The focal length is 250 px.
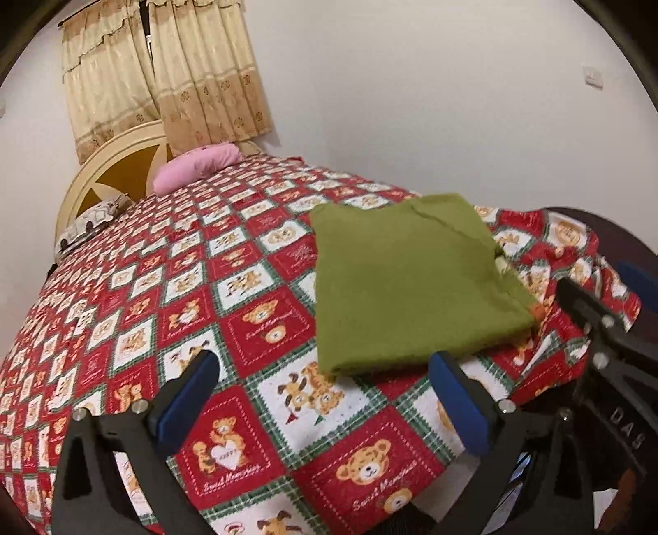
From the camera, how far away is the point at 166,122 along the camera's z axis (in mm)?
1204

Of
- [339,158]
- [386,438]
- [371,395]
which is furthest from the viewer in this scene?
[339,158]

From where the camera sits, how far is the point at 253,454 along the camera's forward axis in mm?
161

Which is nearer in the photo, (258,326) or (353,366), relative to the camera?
(353,366)

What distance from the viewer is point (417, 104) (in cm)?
111.5

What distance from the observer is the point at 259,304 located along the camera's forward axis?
29.6 cm

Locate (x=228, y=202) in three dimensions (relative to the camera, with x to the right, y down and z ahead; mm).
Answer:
(-278, -232, 693)

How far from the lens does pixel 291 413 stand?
187 mm

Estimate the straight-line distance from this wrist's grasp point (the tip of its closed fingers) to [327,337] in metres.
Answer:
0.072

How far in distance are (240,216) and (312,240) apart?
257 mm

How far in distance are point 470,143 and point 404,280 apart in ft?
4.145

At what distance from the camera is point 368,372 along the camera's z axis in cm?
18.9

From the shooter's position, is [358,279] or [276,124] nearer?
[358,279]

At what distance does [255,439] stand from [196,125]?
1840 mm

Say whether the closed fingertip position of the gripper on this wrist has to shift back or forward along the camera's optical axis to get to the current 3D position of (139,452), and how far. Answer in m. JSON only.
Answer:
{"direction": "back", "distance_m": 0.088}

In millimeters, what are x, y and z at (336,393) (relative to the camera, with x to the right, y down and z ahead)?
(12, 94, 196)

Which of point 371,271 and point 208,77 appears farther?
point 208,77

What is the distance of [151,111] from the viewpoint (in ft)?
3.725

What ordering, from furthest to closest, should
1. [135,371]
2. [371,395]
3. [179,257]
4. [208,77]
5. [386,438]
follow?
[208,77] > [179,257] > [135,371] > [371,395] > [386,438]

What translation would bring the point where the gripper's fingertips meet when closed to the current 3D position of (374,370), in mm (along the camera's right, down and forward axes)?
(42, 36, 56)

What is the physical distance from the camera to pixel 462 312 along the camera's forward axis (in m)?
0.192

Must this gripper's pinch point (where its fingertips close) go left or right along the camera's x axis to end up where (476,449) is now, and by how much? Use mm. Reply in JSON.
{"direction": "right", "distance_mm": 51}

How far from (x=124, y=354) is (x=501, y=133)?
59.14 inches

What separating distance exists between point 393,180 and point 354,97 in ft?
2.219

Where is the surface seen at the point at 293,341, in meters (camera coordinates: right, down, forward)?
(-0.028, 0.061, 0.246)

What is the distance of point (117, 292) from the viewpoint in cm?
40.1

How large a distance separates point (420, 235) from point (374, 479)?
24.1cm
